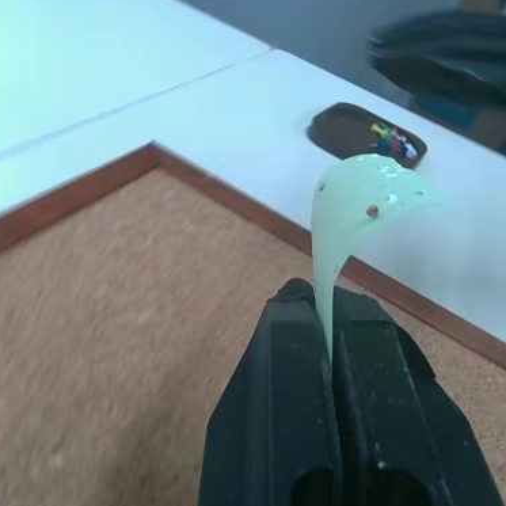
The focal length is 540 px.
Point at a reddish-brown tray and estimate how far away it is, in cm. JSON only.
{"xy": [366, 136], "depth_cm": 44.4}
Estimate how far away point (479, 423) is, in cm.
22.8
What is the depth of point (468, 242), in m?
0.373
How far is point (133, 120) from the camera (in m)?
0.358
